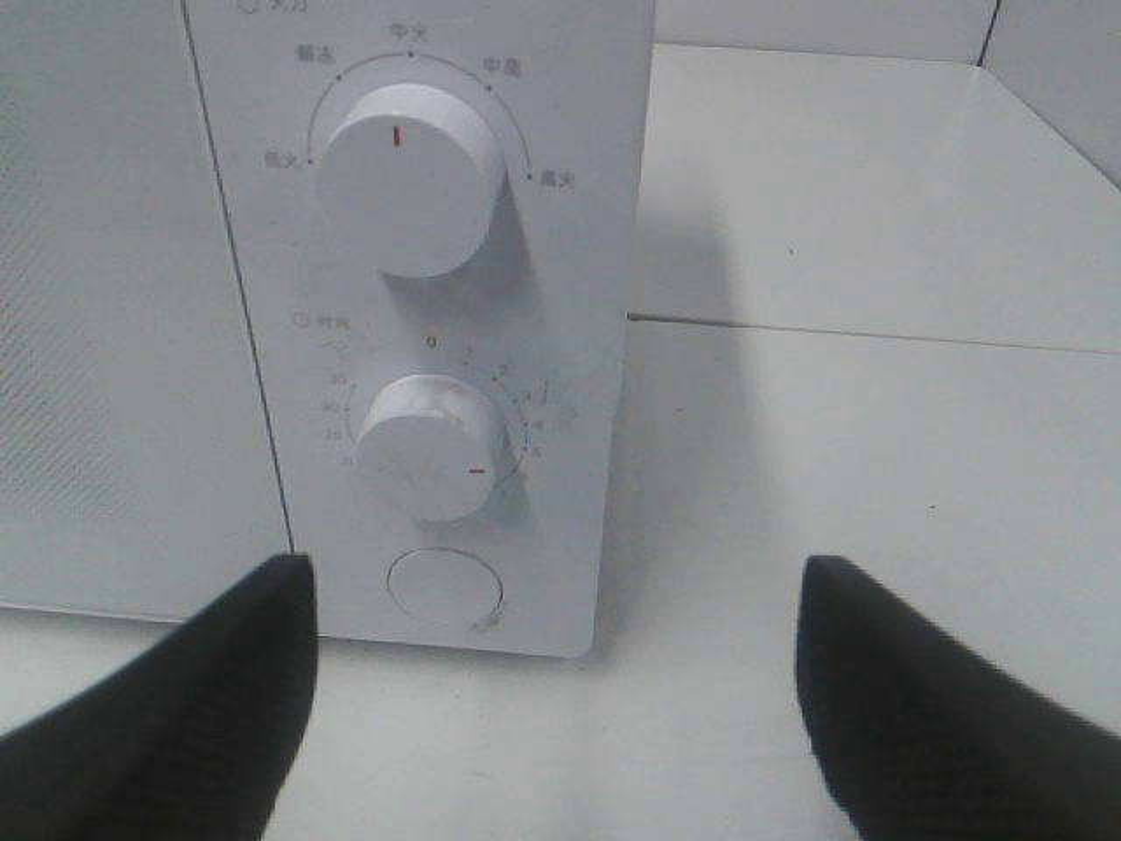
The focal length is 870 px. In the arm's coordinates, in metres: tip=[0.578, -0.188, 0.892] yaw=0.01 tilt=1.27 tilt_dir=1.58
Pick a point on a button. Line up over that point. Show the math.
Button: pixel (442, 586)
Spot straight below the gripper: below the image
Offset right in the image: about -0.033 m
Offset up in the image: about 0.099 m
Image right, in the arm's axes = (cos(yaw), sin(yaw)) = (cos(0.01), sin(0.01)) = (1.000, 0.010)
Image up, in the arm's axes = (-sin(yaw), cos(yaw)) = (-0.010, 1.000)
Move = offset right * image right + offset up * image up = -0.033 * (1.000, 0.010) + 0.099 * (-0.010, 1.000) = (-0.034, 0.099) m
New position = tip + move = (0.578, -0.188) + (-0.034, 0.099) = (0.544, -0.089) m
Length of the move = sqrt((-0.034)^2 + 0.099^2) = 0.105 m
Lined up before moving (within 0.02 m)? 0.105 >= 0.02, so no
